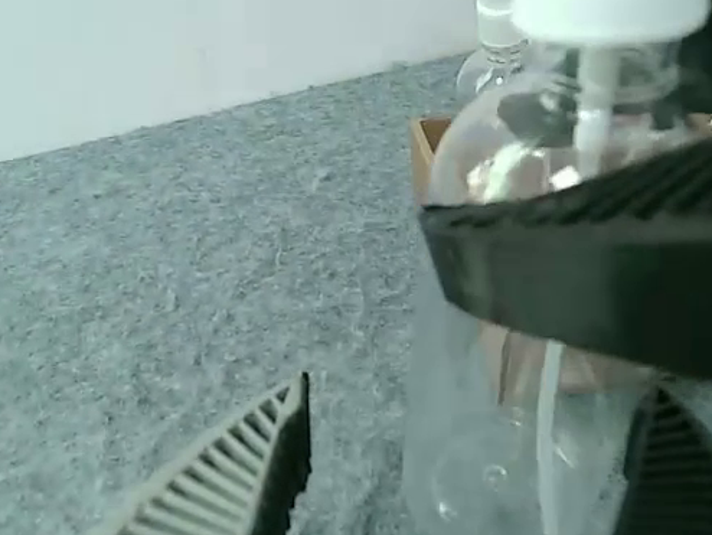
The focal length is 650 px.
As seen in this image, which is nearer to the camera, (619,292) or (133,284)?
(619,292)

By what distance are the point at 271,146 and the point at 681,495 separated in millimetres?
431

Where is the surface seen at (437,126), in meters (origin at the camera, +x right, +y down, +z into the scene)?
(0.048, -0.082, 0.379)

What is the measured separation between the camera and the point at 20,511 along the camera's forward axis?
285 mm

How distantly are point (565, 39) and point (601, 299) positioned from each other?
1.64 inches

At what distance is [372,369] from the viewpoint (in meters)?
0.31

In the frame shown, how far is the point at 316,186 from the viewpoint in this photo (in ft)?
1.45

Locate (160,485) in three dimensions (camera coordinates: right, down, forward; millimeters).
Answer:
(-28, 31, 93)

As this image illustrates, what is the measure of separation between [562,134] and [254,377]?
25.1cm

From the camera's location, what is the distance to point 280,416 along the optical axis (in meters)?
0.11

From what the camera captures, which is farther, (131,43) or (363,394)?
(131,43)

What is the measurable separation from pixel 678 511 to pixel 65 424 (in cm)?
29.4

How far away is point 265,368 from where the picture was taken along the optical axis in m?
0.32

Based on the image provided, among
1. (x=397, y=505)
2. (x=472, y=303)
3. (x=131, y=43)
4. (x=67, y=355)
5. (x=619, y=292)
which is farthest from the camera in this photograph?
(x=131, y=43)

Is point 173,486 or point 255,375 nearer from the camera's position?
point 173,486

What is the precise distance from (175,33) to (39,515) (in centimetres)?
36.2

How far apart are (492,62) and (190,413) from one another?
221mm

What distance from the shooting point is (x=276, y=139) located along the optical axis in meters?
0.50

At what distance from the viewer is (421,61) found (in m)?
0.57

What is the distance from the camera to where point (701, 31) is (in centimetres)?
9.3

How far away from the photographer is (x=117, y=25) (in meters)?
0.49

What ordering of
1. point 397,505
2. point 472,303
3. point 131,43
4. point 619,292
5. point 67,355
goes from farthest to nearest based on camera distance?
point 131,43 → point 67,355 → point 397,505 → point 472,303 → point 619,292

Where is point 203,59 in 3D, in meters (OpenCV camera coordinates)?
(-0.120, -0.164, 0.525)
